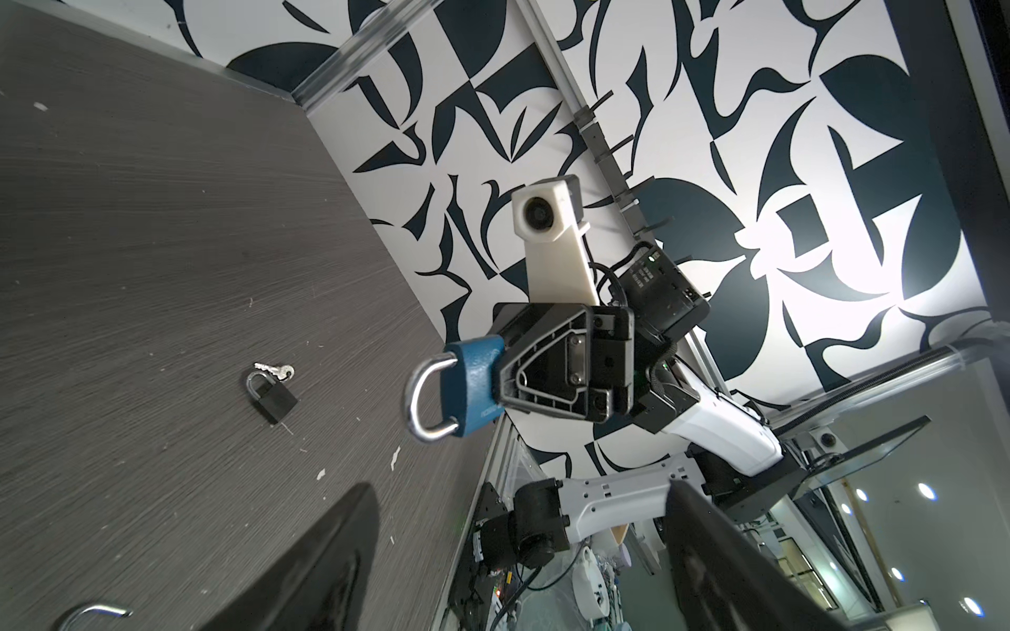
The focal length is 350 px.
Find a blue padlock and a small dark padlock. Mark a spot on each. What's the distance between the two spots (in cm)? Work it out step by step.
Blue padlock: at (464, 362), depth ≈ 14.9 cm
Small dark padlock: at (275, 399), depth ≈ 35.2 cm
Gap in the image plane ≈ 23.0 cm
Depth gap = 35.2 - 14.9 = 20.3 cm
Total distance = sqrt(gap in the image plane^2 + depth gap^2) = sqrt(23.0^2 + 20.3^2) = 30.7 cm
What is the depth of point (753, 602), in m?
0.067
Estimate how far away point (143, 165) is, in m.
0.353
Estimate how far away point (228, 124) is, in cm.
47.9
